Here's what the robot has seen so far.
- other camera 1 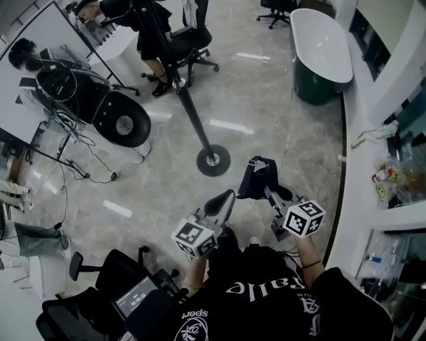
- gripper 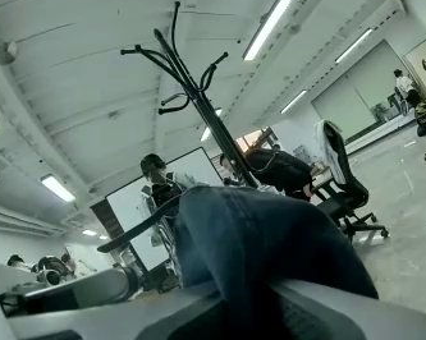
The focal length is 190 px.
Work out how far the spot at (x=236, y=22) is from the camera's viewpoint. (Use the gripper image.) 2.43 meters
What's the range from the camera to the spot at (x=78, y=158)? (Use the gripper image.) 3.40 meters
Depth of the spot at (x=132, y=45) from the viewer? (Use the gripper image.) 2.09 meters
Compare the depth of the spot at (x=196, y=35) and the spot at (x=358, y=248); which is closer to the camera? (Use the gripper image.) the spot at (x=358, y=248)
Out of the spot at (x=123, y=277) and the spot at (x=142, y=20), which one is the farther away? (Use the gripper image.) the spot at (x=142, y=20)
